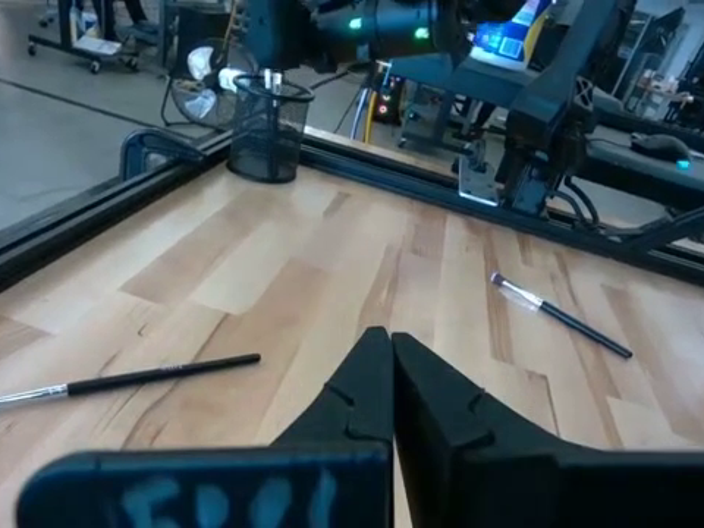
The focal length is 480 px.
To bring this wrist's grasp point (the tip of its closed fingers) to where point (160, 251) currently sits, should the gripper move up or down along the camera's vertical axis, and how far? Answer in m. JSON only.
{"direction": "up", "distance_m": 0.030}

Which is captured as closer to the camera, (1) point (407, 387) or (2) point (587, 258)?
(1) point (407, 387)

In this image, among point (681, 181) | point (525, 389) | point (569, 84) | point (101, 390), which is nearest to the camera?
point (101, 390)

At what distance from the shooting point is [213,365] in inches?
10.95

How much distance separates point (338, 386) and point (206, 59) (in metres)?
3.282

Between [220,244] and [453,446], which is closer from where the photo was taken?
[453,446]

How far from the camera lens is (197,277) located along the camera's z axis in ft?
1.157

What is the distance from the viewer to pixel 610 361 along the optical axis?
0.388 m

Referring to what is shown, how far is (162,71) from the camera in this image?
4.069m

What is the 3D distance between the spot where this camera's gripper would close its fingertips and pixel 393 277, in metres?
0.313

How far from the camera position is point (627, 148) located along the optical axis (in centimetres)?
89.5

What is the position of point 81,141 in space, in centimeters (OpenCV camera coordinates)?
(-146.3, -66.2, 255.3)

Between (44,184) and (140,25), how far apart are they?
274.7 cm

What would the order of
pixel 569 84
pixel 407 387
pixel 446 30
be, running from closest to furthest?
pixel 407 387
pixel 446 30
pixel 569 84

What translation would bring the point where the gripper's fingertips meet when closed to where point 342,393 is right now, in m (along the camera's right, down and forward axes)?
(-0.012, 0.000, -0.036)

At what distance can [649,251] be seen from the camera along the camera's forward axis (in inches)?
22.61

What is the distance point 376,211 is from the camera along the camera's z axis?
0.539m

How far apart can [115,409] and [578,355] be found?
337 millimetres

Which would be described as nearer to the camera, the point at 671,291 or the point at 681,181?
the point at 671,291

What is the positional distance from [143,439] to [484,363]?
231mm

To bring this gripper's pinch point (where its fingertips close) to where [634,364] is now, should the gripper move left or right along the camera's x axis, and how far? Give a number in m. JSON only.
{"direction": "right", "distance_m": 0.225}

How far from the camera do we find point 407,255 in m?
0.464

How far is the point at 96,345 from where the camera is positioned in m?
0.273

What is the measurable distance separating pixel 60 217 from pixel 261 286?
15.4cm

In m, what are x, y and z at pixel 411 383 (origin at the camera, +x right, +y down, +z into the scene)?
(0.010, 0.020, 0.081)

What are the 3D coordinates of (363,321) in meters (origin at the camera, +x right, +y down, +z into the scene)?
(0.008, 0.043, 0.354)

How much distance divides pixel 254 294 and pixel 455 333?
0.515ft
